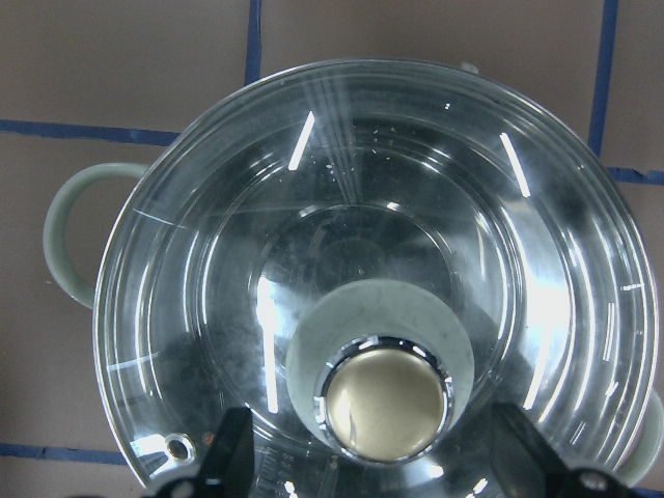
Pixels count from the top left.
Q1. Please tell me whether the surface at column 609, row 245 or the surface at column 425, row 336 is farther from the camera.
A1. That's the surface at column 609, row 245.

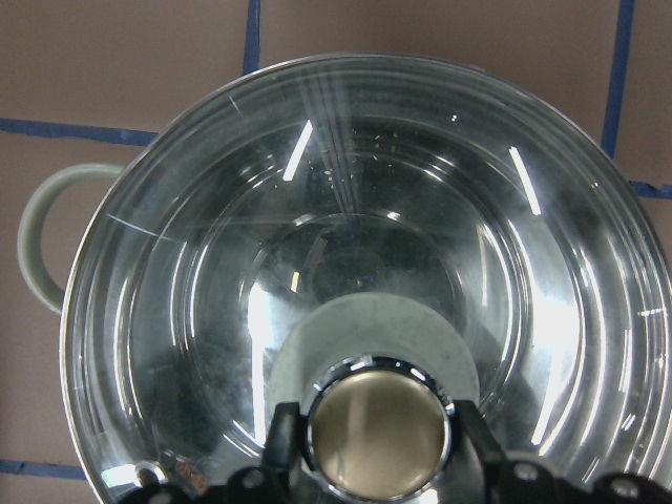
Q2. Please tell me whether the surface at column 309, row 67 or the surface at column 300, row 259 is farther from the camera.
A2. That's the surface at column 300, row 259.

